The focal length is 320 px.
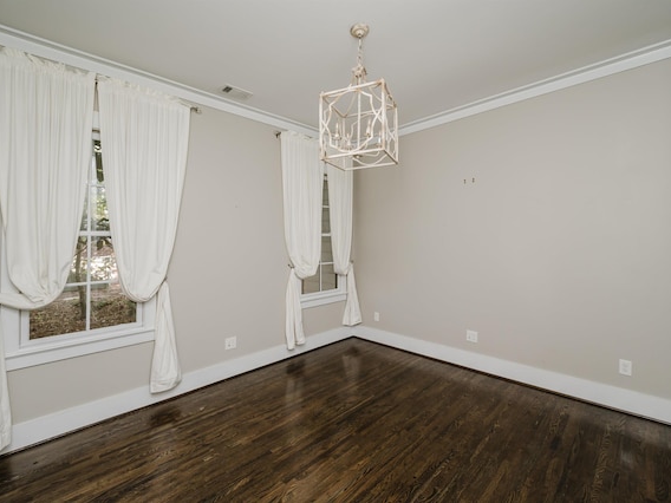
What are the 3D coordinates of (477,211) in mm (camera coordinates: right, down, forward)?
(1542, -427, 3368)

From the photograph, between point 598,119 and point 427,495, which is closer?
point 427,495

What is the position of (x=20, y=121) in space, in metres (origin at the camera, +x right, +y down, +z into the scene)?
(-2.14, -0.89, 2.25)

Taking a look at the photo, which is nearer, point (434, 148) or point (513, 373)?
point (513, 373)

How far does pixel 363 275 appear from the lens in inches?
180

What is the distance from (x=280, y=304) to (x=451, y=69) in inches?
117

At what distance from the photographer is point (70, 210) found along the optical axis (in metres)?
2.42

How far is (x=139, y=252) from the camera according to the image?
2.74m

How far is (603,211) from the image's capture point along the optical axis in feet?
8.51

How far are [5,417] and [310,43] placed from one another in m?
3.29

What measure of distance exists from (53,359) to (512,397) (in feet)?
12.2

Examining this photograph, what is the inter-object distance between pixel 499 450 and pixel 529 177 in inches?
93.3

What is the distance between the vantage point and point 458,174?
11.5 feet

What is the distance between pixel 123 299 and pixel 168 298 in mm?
344

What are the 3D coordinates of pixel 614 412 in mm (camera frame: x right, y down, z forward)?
(2294, 1322, 2515)

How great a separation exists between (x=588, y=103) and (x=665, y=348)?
2.08m

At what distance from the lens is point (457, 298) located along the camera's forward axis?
11.7 feet

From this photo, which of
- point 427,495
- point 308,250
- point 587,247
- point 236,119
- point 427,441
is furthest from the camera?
point 308,250

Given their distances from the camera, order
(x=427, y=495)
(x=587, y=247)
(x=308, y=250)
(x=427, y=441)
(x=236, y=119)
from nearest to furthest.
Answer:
(x=427, y=495)
(x=427, y=441)
(x=587, y=247)
(x=236, y=119)
(x=308, y=250)

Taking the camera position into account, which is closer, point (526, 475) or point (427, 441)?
point (526, 475)

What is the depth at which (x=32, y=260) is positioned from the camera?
2275 millimetres

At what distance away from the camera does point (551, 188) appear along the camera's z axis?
113 inches

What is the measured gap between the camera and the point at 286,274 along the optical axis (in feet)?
12.7
